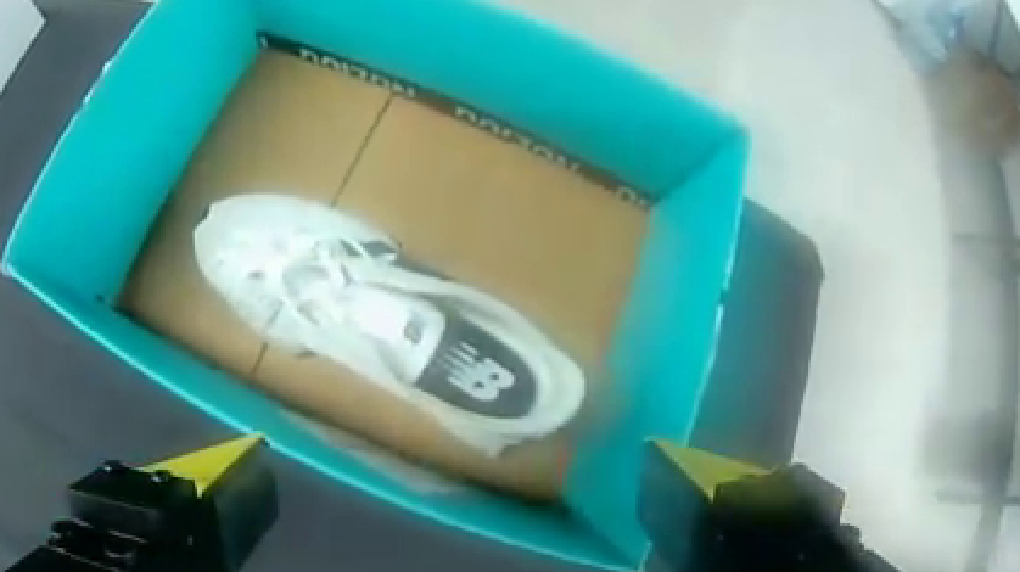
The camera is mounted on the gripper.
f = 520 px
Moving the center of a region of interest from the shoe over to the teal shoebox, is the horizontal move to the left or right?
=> Right.
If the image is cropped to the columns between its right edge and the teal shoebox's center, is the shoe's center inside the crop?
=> No.
